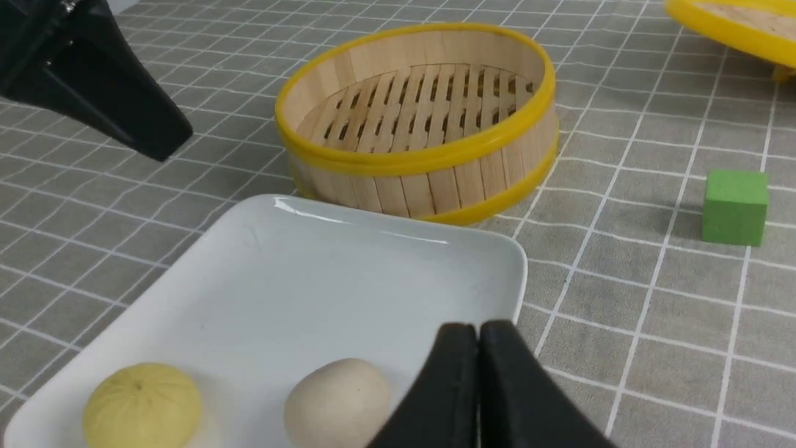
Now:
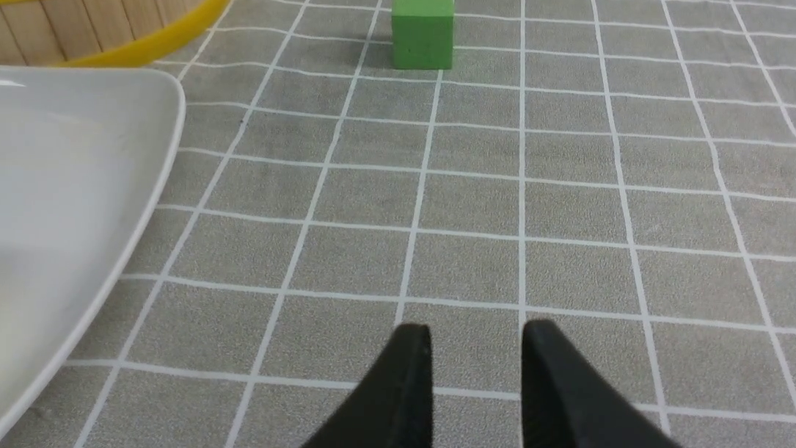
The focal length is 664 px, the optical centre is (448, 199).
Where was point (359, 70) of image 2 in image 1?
[668, 239]
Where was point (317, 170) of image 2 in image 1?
[629, 338]
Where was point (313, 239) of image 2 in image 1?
[626, 408]
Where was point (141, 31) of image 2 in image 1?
[490, 193]
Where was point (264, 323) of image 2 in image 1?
out of view
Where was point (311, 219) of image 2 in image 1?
[624, 388]
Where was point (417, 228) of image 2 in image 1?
[722, 415]
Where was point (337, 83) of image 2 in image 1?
[647, 250]
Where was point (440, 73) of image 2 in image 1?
[748, 250]
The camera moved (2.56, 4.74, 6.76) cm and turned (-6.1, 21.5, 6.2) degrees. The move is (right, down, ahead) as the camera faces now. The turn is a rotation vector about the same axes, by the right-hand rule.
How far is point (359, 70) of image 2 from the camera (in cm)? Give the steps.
In image 1: (668, 239)
Lens distortion: small
Corrected for the turn = (668, 239) rotated by (6.1, -21.5, -6.2) degrees = (411, 158)
Shift in y = 158 - 70 = 88 px
Pixels from centre = 158 - 199 = -41 px
Depth = (focal length * move down - pixels from centre * move ahead) / shift = (664 * 4.74 - (-41) * 6.76) / 88 = (3147.36 - (-277.16)) / 88 = 3424.52 / 88 = 38.9 cm
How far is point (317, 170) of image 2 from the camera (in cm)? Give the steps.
In image 1: (629, 338)
Lens distortion: small
Corrected for the turn = (629, 338) rotated by (6.1, -21.5, -6.2) degrees = (384, 256)
Shift in y = 256 - 170 = 86 px
Pixels from centre = 256 - 199 = 57 px
Depth = (focal length * move down - pixels from centre * move ahead) / shift = (664 * 4.74 - 57 * 6.76) / 86 = (3147.36 - 385.32) / 86 = 2762.04 / 86 = 32.1 cm
